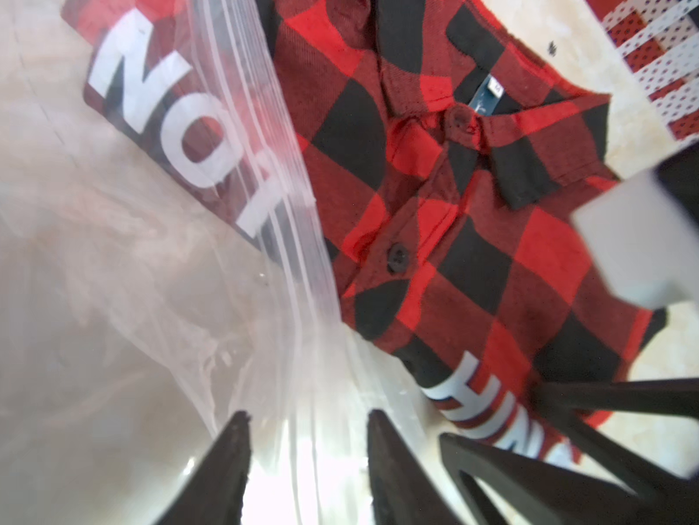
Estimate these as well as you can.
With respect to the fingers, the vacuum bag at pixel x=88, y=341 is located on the left.
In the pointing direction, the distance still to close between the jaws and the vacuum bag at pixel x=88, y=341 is 3.9 cm.
